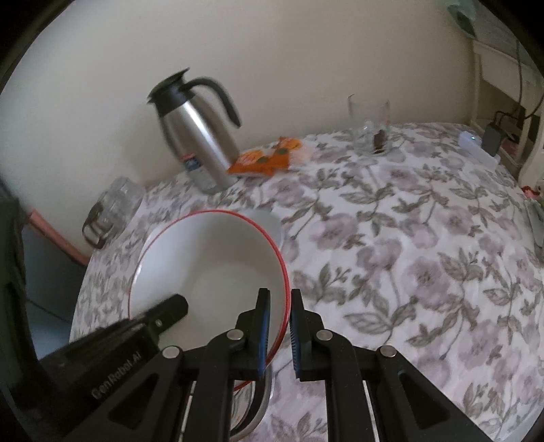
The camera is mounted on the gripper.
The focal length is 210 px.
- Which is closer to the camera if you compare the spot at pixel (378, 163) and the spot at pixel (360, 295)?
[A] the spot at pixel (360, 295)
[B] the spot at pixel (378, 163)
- [A]
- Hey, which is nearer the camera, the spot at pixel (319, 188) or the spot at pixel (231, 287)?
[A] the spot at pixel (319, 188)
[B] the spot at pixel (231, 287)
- [B]
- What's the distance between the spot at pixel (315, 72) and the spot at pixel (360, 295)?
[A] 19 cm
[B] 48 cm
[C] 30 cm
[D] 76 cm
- [B]
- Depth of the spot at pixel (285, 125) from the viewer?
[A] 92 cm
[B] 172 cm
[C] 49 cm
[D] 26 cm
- [C]
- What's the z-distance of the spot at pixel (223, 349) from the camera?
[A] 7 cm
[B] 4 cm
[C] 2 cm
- [A]
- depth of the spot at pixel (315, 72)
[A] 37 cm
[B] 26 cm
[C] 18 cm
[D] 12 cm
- [A]
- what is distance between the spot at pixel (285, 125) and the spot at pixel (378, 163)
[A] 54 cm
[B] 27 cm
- [B]
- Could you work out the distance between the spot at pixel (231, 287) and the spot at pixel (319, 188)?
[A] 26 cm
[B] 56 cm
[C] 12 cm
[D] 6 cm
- [A]
